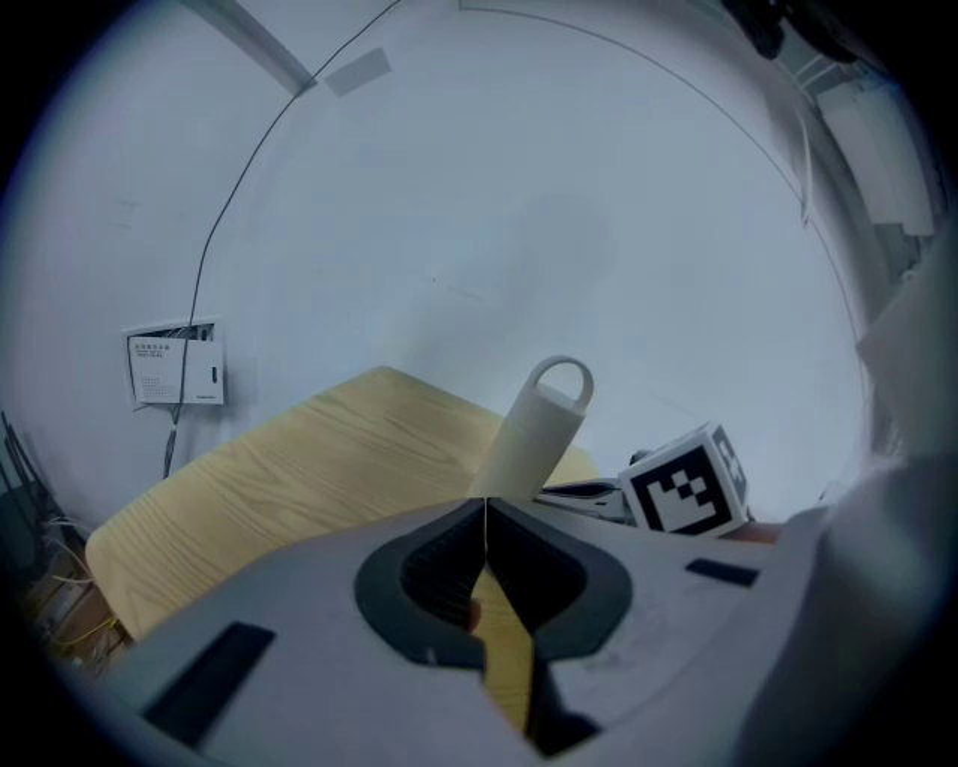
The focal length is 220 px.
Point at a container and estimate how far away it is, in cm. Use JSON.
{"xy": [535, 436], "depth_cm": 16.8}
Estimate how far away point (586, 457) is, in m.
0.557
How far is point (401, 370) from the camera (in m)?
0.573
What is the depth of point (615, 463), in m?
0.609
